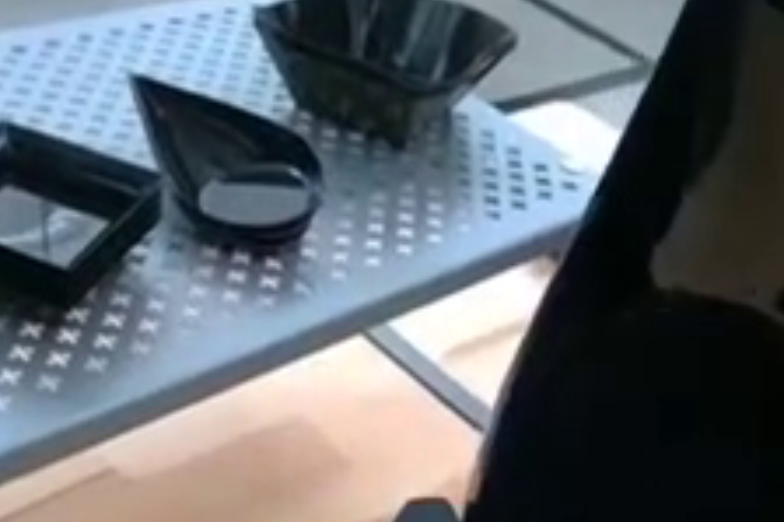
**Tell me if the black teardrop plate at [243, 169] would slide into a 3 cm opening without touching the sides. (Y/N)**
N

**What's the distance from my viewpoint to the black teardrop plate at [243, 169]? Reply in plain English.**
Estimated at 41.1 cm.

